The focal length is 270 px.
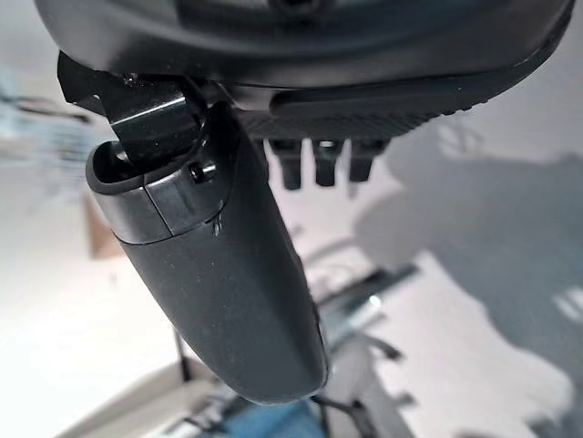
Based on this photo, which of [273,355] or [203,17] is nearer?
[203,17]

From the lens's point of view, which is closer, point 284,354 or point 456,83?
point 456,83

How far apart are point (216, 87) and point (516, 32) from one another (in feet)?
0.18

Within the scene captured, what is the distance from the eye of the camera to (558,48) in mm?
502

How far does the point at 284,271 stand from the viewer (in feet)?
0.27

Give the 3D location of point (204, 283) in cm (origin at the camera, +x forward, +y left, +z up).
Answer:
(7.2, 2.3, -1.5)

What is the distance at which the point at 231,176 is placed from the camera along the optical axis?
67 millimetres

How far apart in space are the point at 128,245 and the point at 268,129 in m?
0.05

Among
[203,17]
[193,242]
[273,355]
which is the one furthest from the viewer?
[273,355]

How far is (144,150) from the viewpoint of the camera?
6.0cm

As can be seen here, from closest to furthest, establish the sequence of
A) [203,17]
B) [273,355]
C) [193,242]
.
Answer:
[203,17]
[193,242]
[273,355]

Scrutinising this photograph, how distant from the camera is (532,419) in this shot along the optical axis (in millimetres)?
569

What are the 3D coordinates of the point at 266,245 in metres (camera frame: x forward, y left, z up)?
(0.077, 0.007, -0.005)

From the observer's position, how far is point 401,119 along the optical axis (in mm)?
68

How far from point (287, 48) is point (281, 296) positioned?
0.06m

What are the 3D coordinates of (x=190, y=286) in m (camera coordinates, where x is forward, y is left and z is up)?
(0.072, 0.026, -0.015)

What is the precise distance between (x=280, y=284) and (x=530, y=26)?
7.6 centimetres

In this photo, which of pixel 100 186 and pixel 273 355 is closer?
pixel 100 186

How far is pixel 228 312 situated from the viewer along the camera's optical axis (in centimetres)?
7.8

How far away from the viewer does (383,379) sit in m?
0.79

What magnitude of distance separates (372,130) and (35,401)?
1415mm

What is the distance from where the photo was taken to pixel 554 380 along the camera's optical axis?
54.1 cm
